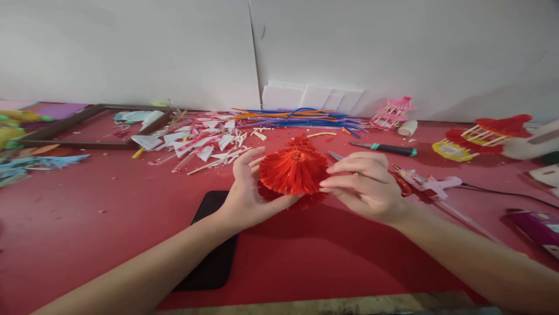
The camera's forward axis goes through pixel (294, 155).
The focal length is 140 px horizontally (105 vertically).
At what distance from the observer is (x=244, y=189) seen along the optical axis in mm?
172

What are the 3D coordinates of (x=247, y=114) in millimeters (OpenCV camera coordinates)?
(-144, -170, 428)

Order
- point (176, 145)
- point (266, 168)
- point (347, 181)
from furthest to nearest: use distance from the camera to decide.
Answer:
point (176, 145), point (266, 168), point (347, 181)

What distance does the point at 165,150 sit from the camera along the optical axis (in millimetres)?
332

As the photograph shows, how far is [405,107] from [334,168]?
43.1 centimetres

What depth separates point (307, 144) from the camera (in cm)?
38.9

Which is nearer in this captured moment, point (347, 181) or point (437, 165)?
point (347, 181)

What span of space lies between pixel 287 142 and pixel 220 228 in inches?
11.46

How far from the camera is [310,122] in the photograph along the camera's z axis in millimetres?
461

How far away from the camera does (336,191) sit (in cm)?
16.8

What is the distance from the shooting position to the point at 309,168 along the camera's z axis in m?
0.173

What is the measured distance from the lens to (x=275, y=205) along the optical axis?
175 millimetres

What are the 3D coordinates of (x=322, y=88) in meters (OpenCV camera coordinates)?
(0.085, -0.269, 0.414)

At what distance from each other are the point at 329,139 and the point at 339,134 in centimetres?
5.8

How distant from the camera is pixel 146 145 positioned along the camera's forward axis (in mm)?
329

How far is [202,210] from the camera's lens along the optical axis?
234mm

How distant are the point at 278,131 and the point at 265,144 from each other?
0.081 m

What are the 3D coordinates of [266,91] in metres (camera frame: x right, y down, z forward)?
(-0.084, -0.261, 0.417)

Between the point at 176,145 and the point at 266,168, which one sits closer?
the point at 266,168

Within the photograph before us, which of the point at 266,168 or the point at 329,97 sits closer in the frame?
the point at 266,168

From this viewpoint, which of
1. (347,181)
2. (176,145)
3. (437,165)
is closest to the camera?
(347,181)

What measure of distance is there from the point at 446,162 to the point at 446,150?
0.058m

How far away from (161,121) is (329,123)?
1.641 feet
